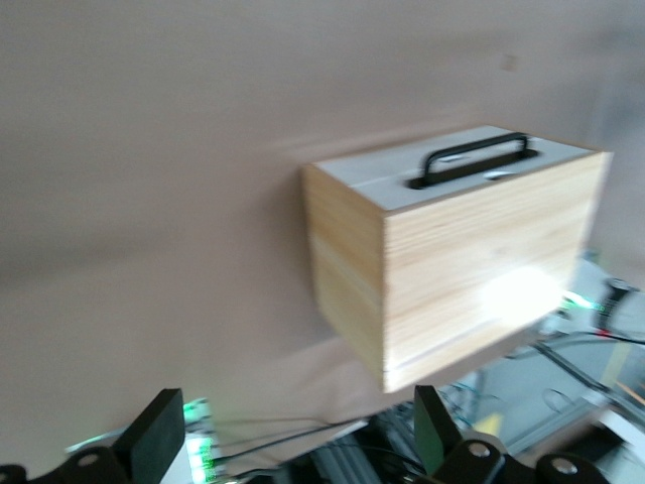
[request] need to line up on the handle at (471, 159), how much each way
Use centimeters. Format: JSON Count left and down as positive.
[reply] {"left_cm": -19.3, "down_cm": -14.2}
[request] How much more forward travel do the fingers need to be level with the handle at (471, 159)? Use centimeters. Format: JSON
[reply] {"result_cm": 34.1}
